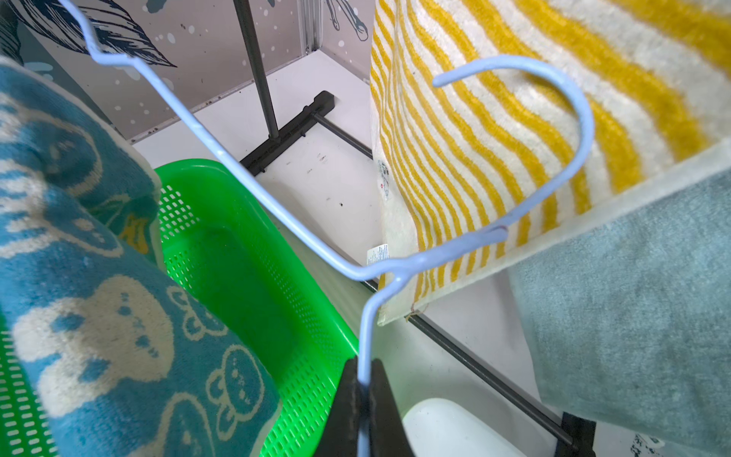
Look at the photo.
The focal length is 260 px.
1. Could you figure out which of the spot at (544, 69) and the spot at (661, 374) is farther away?
the spot at (661, 374)
2. What is the distance between the camera and the spot at (603, 195)? Measure in centimetres.
8.7 centimeters
3. How far back from the lens is the spot at (664, 398)? Measure in centimetres.
18.6 centimeters
4. Of the spot at (302, 121) and the spot at (311, 400), which is a longer way from the camera?
the spot at (302, 121)
5. Camera-to-spot at (318, 394) range? Measure in centimetres.
30.2 centimeters
6. Find the distance between the spot at (318, 394) and the spot at (664, 398). Measure in centimetres.
30.4 centimeters
7. How far apart, point to point, are the spot at (544, 69) and the spot at (302, 121)? Measure in centimetres.
43.9 centimeters
